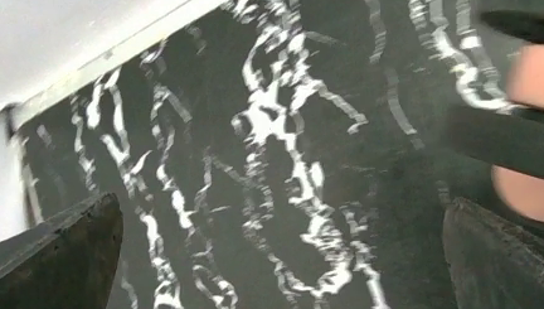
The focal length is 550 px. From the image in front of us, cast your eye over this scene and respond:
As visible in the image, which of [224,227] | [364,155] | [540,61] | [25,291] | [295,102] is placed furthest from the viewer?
[224,227]

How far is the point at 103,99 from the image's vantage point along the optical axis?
445mm

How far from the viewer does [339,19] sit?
1.137 ft

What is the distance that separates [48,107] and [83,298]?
391 millimetres

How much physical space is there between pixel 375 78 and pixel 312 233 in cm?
10.8

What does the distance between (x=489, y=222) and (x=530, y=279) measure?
2.4 cm

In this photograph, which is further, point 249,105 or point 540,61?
point 249,105

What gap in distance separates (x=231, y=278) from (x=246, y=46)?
16.4 cm

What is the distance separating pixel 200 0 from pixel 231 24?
33 mm

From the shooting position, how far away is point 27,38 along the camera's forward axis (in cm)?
40.8

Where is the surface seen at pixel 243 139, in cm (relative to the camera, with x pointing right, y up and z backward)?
(-1.9, 1.1, -38.3)

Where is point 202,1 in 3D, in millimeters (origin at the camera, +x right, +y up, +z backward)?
(-51, 112, -398)

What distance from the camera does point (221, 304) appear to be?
1.296 feet

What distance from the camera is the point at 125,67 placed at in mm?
434

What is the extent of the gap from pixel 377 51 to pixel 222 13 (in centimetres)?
12.1

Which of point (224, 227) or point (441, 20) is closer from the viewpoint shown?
point (441, 20)

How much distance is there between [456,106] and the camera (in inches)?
12.33

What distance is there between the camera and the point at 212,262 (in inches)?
15.66

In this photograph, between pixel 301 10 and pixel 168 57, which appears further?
pixel 168 57

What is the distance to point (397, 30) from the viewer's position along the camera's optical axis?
0.329 metres

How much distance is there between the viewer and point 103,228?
13.8cm

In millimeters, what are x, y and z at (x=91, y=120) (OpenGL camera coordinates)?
(-149, 28, -453)

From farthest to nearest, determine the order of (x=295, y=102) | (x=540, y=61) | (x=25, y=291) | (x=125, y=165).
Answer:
(x=125, y=165) → (x=295, y=102) → (x=540, y=61) → (x=25, y=291)
